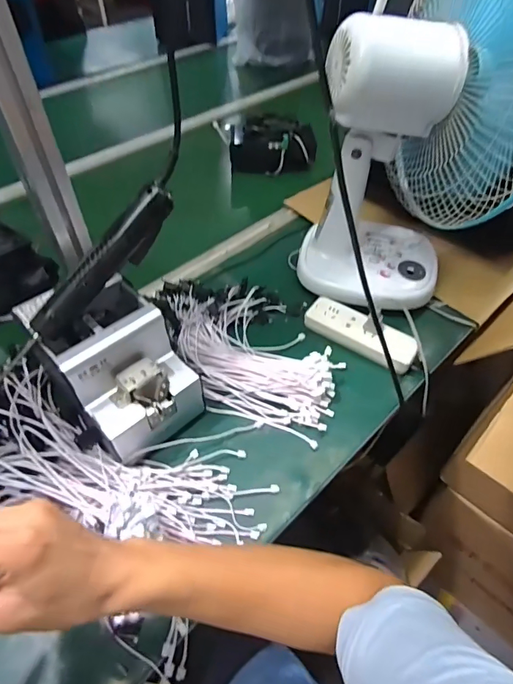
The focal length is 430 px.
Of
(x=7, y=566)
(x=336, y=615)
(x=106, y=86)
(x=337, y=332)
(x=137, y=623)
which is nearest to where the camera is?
(x=7, y=566)

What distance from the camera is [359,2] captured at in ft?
4.77

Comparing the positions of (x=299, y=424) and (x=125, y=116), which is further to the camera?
(x=125, y=116)

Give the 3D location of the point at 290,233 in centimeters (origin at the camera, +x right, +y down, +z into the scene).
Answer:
(6.4, -19.8, 80.3)

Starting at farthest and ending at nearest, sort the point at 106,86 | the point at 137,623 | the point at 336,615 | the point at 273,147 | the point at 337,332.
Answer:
the point at 106,86, the point at 273,147, the point at 337,332, the point at 137,623, the point at 336,615

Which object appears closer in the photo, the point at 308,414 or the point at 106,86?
the point at 308,414

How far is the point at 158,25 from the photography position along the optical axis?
149.4 centimetres

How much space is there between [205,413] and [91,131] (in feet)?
4.61

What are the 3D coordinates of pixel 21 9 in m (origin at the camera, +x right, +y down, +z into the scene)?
(-0.611, -0.863, 1.168)

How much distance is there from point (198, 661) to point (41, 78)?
151.9cm

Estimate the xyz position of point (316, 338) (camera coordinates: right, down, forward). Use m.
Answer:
(0.090, -0.002, 0.648)

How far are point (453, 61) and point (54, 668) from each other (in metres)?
0.72

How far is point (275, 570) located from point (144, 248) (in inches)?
13.61

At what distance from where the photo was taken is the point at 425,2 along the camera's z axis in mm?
543

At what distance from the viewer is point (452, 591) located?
1011 mm

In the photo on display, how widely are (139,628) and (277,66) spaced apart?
60.39 inches

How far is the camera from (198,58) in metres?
1.54

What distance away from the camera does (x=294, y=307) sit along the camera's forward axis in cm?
68.9

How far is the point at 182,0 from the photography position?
142.9cm

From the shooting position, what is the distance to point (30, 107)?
17.18 inches

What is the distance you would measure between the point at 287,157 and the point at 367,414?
63.9cm

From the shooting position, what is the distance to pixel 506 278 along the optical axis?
2.394ft

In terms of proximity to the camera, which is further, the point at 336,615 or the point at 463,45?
the point at 463,45
